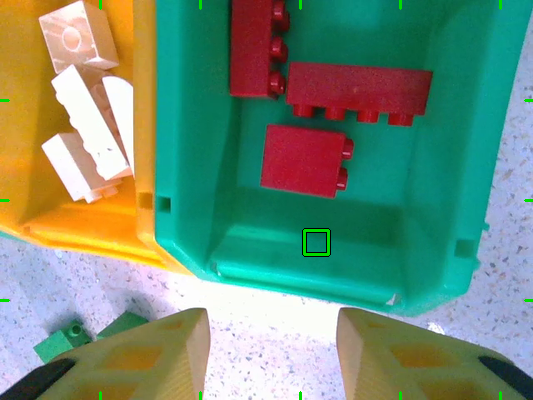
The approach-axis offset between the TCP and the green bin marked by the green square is 9.7 centimetres.
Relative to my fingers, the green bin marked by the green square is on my right.
